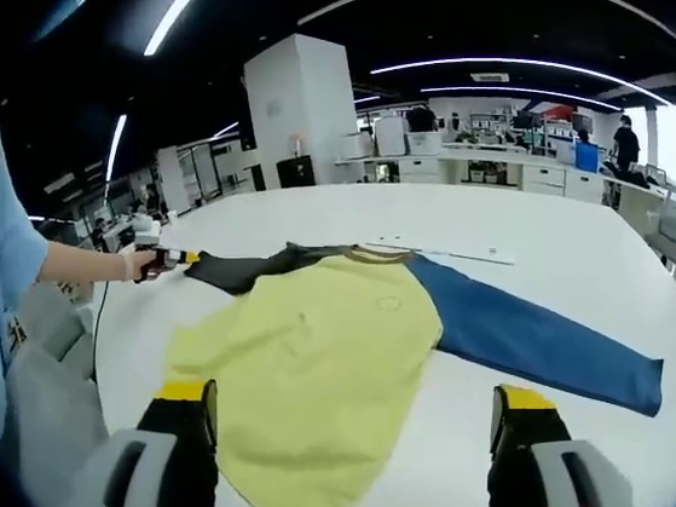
<question>What's the depth of point (x=269, y=336) in this frame (meters)?</question>
<answer>0.29</answer>
<question>Please determine whether point (x=554, y=178) is closer to the camera than point (x=281, y=180).</question>
<answer>yes</answer>
<question>What's the distance between point (x=281, y=180) and point (x=554, y=178) (meters)?</question>
<answer>2.82</answer>
<question>depth check: point (x=547, y=305) beyond point (x=444, y=183)?</question>
<answer>no</answer>
<question>Checking: how far is point (x=292, y=87) from my camera right now (meters)?</question>
<answer>2.61</answer>
<question>What is the distance between point (x=444, y=183) and point (x=292, y=87), measured point to point (meters)?</question>
<answer>2.12</answer>
<question>Could you estimate how far point (x=491, y=288) is from the camera (meters)?</question>
<answer>0.30</answer>
